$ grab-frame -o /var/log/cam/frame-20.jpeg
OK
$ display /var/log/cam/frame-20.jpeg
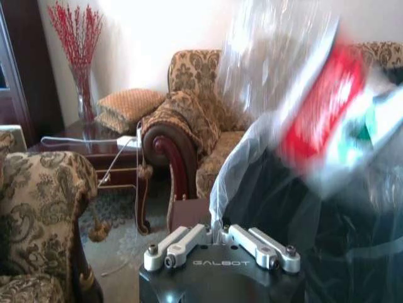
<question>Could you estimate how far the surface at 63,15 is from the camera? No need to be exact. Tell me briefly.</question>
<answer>Approximately 6 ft.</answer>
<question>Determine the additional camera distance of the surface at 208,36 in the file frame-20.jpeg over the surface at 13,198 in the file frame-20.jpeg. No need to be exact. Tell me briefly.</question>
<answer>The surface at 208,36 in the file frame-20.jpeg is farther by 4 ft.</answer>
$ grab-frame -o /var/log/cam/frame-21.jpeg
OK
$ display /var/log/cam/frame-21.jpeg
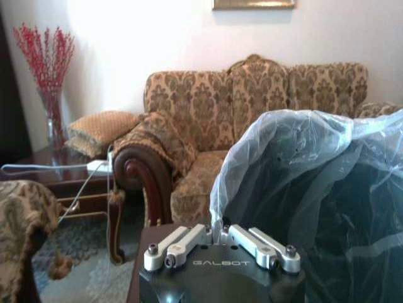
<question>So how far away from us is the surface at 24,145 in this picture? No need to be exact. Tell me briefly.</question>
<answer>6 ft.</answer>
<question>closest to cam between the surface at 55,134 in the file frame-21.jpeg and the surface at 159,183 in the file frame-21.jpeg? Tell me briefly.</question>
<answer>Closer: the surface at 159,183 in the file frame-21.jpeg</answer>
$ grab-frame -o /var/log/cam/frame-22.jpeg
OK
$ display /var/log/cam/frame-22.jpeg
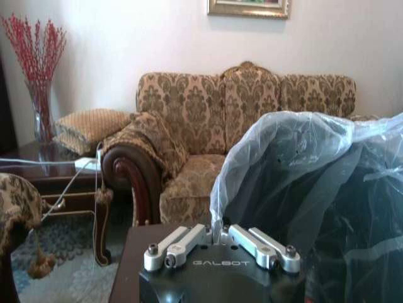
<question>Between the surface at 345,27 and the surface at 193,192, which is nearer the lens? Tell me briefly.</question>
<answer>The surface at 193,192, I think.</answer>
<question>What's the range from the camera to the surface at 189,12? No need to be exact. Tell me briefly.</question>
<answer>Looks like 7 ft.</answer>
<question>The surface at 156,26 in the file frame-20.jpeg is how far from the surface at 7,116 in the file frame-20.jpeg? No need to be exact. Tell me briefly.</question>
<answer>About 5 ft.</answer>
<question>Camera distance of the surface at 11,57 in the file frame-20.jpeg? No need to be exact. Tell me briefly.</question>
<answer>Roughly 5 ft from the viewpoint.</answer>
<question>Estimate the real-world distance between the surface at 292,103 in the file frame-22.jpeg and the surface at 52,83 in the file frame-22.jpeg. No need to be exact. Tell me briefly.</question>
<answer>Roughly 7 ft in a straight line.</answer>
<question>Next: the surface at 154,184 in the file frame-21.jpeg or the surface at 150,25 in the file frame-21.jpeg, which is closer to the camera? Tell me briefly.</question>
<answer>The surface at 154,184 in the file frame-21.jpeg is closer to the camera.</answer>
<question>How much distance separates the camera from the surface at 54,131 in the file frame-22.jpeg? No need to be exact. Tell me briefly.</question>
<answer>Its depth is about 6 ft.</answer>
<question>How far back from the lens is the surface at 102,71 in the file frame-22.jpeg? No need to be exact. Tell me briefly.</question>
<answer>It's about 6 ft away.</answer>
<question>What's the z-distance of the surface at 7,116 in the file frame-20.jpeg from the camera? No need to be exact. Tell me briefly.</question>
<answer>6 ft from the camera.</answer>
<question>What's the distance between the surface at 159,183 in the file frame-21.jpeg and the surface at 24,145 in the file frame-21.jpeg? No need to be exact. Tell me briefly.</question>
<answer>Somewhere around 5 ft.</answer>
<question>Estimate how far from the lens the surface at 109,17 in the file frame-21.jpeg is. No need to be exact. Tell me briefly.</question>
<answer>About 6 ft from the camera.</answer>
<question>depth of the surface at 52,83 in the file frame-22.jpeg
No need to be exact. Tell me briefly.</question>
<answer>About 6 ft from the camera.</answer>
